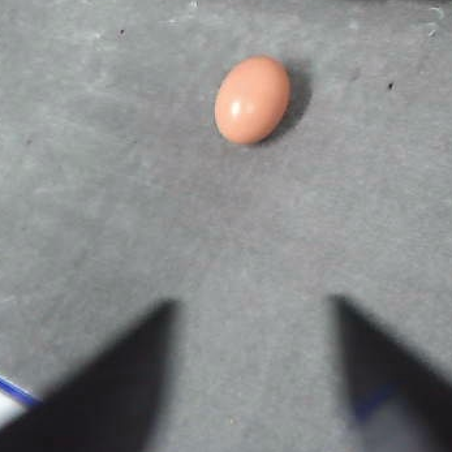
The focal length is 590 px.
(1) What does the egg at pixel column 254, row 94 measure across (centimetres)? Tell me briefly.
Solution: Close to 4.1 cm.
